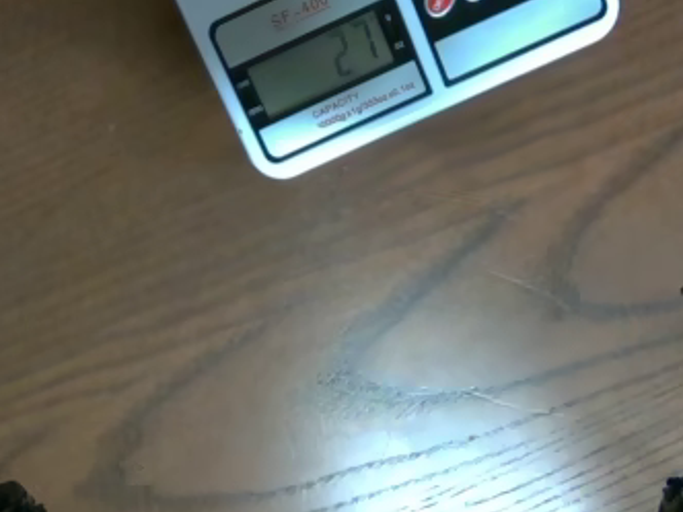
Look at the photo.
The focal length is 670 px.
- the depth at the table seen at 515,340, in metres?
- 0.276 m.
- I'd like to know the distance between the point at 398,367 and the table seen at 515,340. (Unit: metres)
- 0.050 m.
- Distance, the point at 408,416 to the point at 537,323, in metres?
- 0.067 m.
- Work out how far the point at 671,54 is from the camera's viewpoint. (Unit: metres)
- 0.268 m.
- Camera-to-point at 214,138 range, in metres?
- 0.272 m.
- At what distance from the camera does the point at 667,344 appear, in metres?
- 0.276 m.
